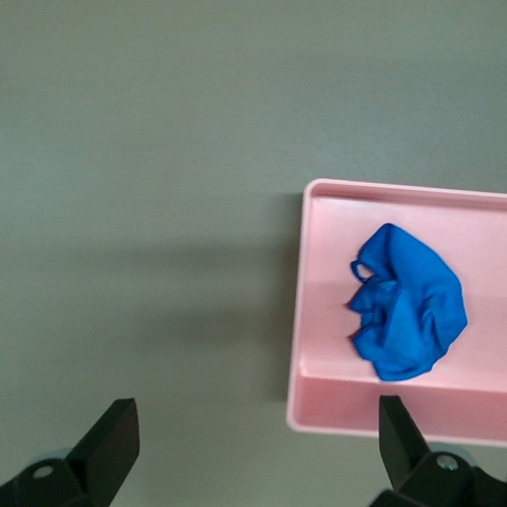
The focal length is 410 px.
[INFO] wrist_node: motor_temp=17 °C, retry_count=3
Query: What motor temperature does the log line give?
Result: 17 °C
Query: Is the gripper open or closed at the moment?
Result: Open, with its fingers apart.
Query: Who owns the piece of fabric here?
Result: The photo can't tell me that.
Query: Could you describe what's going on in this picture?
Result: A pink tray sits on a plain grey-green surface at the right, partly cut off by the edge of the photo. A crumpled blue cloth lies inside it. Two black gripper fingers reach in from the bottom.
Query: By how much should the gripper move forward to bring its tips level with the cloth at 410,306?
Result: approx. 266mm
Query: depth from camera for the tub at 310,407
Result: approx. 436mm
